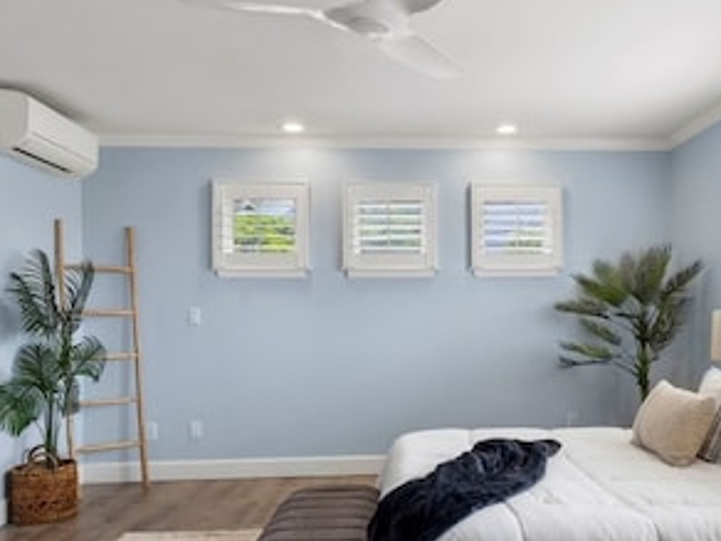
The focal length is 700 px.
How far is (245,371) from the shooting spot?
5.45m

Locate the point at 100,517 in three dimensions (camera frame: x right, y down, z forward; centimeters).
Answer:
(-158, 155, 456)

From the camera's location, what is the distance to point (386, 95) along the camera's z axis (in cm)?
441

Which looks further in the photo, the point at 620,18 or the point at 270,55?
the point at 270,55

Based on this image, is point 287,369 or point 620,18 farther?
point 287,369

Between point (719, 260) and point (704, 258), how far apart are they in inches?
8.8

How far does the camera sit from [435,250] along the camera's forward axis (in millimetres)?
5343

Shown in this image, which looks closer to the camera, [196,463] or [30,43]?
[30,43]

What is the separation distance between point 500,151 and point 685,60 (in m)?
1.92

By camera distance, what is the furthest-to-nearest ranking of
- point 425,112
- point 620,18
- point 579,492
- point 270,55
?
point 425,112 > point 270,55 > point 620,18 > point 579,492

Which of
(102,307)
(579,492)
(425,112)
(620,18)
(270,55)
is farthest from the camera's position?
(102,307)

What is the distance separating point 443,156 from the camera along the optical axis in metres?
5.41

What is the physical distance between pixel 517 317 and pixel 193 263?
98.4 inches

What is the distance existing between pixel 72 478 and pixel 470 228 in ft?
10.4

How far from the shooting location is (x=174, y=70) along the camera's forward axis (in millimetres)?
4137

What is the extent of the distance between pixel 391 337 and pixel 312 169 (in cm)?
142

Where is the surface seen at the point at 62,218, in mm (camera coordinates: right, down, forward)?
(-2064, -350, 5419)

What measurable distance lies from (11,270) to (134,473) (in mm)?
1737

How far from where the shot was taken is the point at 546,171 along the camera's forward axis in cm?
533

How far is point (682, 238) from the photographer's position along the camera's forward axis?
16.3 feet

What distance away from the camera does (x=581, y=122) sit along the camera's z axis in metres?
4.84

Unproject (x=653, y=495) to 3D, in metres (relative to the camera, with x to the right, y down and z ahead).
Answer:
(0.93, 0.71, 2.05)

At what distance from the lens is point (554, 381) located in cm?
519
